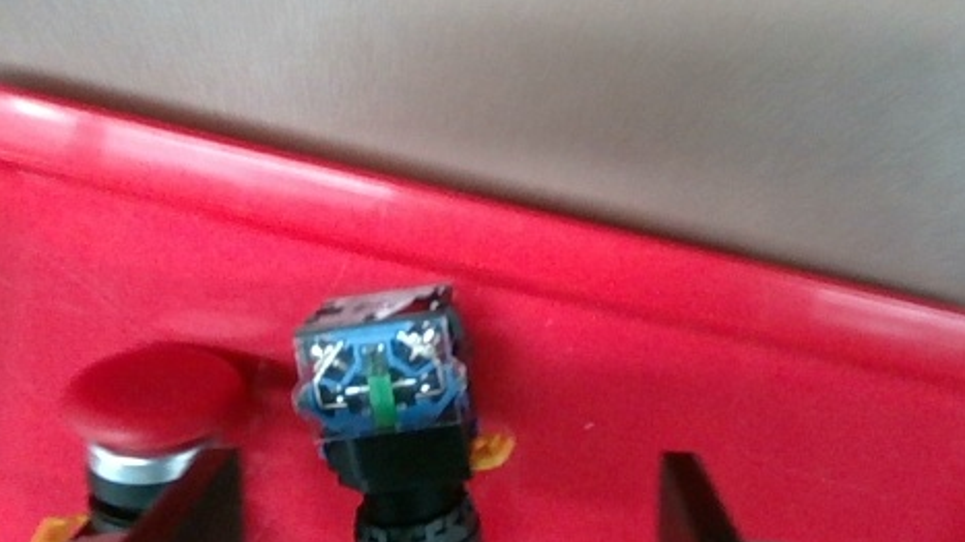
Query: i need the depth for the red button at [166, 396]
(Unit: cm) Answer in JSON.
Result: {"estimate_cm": 17.5}
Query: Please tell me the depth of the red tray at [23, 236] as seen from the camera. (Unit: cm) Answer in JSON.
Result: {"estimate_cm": 19.0}
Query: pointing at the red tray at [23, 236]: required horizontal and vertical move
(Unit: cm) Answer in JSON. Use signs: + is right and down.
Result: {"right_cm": -10.4, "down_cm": -5.2}
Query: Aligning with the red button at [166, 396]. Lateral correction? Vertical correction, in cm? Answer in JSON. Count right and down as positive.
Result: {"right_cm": -6.3, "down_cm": -1.9}
